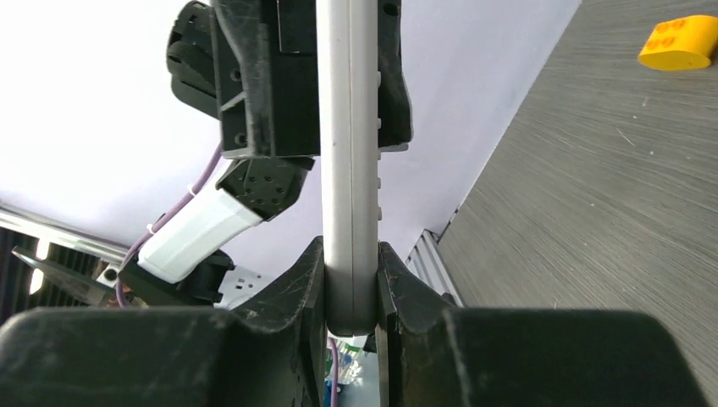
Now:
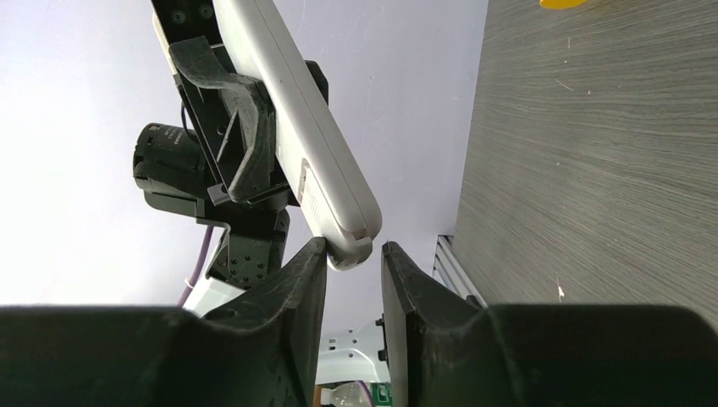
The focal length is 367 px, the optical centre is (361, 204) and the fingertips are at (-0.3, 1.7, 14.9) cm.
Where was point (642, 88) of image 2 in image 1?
[712, 167]
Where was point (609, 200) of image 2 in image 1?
[639, 252]
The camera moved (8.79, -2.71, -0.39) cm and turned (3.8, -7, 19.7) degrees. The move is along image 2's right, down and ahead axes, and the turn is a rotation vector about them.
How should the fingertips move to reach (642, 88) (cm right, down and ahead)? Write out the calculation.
In image 1: (712, 167)
Lens distortion: small
Corrected for the turn = (712, 167) rotated by (-3.8, 7, -19.7) degrees = (767, 50)
Disparity in x = 767 - 642 = 125 px
Pixels from centre = 767 - 361 = 406 px
Depth = (focal length × move right - pixels from centre × move ahead) / disparity = (367 × 8.79 - 406 × (-0.39)) / 125 = (3225.93 - (-158.34)) / 125 = 3384.27 / 125 = 27.1 cm
Right of the camera ≈ 21.0 cm
Down from the camera ≈ -8.7 cm
From the fingertips = (right, down, depth) - fingertips = (21.0, -8.7, 27.1) - (-0.3, 1.7, 14.9) = (21.3, -10.4, 12.2) cm
Would closing now pinch that exact spot? no
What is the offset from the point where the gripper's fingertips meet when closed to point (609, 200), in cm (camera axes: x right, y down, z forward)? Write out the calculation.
In image 1: (639, 252)
Lens distortion: small
Corrected for the turn = (639, 252) rotated by (-3.8, 7, -19.7) degrees = (722, 167)
Disparity in x = 722 - 609 = 113 px
Pixels from centre = 722 - 361 = 361 px
Depth = (focal length × move right - pixels from centre × move ahead) / disparity = (367 × 8.79 - 361 × (-0.39)) / 113 = (3225.93 - (-140.79)) / 113 = 3366.72 / 113 = 29.8 cm
Right of the camera ≈ 20.4 cm
Down from the camera ≈ -0.3 cm
From the fingertips = (right, down, depth) - fingertips = (20.4, -0.3, 29.8) - (-0.3, 1.7, 14.9) = (20.7, -2.0, 14.9) cm
Would closing now pinch that exact spot? no
